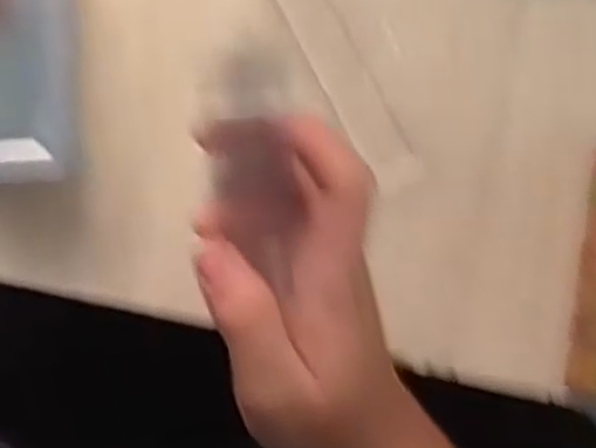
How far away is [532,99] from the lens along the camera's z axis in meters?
0.42

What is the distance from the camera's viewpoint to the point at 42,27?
34.8cm

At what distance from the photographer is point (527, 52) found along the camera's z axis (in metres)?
0.42

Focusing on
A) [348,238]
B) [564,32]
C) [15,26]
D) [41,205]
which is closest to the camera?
[348,238]

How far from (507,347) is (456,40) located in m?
0.16

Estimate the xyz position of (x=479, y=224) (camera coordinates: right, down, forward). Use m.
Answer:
(0.091, 0.000, 0.409)

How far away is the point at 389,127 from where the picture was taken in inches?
16.21

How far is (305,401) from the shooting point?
0.940ft

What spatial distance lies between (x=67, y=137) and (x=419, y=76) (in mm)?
181

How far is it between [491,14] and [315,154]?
19.1 centimetres

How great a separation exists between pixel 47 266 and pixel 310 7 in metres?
0.19

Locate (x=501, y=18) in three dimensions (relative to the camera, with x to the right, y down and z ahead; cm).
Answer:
(10.6, -10.7, 41.5)

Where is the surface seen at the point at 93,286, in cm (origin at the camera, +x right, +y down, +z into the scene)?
(-10.0, 3.0, 38.9)

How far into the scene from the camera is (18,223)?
38.0 cm

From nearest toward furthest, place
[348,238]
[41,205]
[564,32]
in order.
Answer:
[348,238] → [41,205] → [564,32]

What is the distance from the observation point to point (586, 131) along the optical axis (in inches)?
16.71

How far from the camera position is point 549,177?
1.364 feet

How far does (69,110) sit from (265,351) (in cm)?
16.0

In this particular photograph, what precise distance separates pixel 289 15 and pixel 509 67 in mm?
119

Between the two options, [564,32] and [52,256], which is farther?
[564,32]

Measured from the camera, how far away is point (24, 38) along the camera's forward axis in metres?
0.34

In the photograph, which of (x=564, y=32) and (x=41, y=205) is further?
(x=564, y=32)
